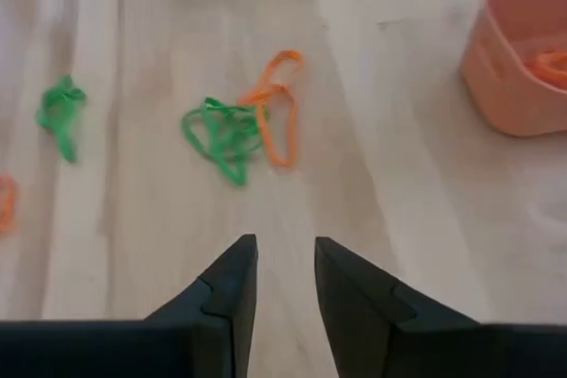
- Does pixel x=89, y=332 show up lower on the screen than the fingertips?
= yes
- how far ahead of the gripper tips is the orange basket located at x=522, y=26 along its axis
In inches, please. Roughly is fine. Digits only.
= 8
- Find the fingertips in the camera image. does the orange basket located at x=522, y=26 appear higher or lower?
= higher
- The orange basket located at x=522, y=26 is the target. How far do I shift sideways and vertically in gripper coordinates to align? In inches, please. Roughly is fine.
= 8 right; 3 up
